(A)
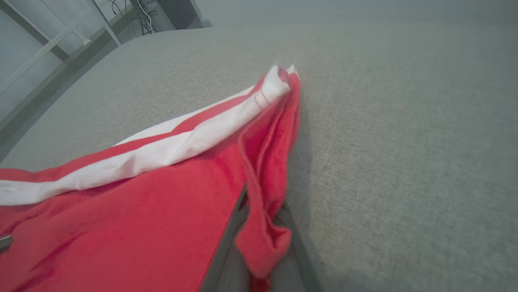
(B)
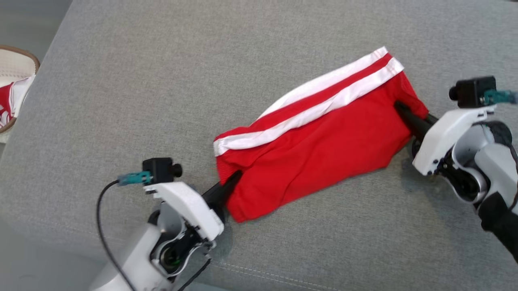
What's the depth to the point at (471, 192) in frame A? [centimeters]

9.2 cm

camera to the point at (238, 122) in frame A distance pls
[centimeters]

11.9 cm

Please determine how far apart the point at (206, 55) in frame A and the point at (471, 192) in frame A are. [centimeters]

28.7 cm

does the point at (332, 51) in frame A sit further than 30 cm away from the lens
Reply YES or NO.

NO

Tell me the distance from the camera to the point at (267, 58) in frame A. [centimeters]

21.6 cm

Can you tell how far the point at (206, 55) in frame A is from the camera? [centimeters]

26.1 cm

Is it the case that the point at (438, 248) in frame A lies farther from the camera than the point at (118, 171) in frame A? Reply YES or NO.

NO

